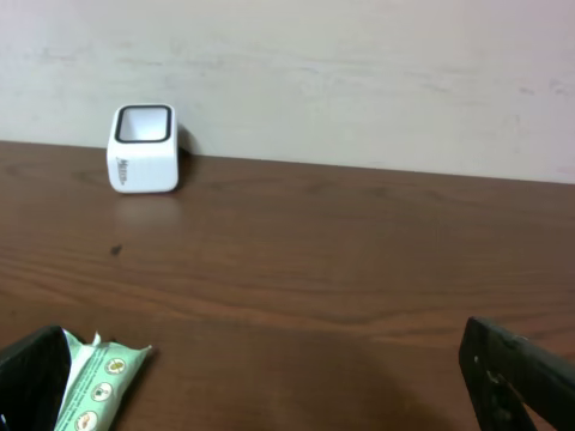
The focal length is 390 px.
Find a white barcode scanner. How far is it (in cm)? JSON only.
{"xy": [143, 149], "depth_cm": 48.6}
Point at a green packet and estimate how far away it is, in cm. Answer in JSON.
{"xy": [106, 365], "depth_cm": 25.4}
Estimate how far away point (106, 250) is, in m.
0.406
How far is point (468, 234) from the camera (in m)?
0.452
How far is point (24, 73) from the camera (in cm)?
60.8
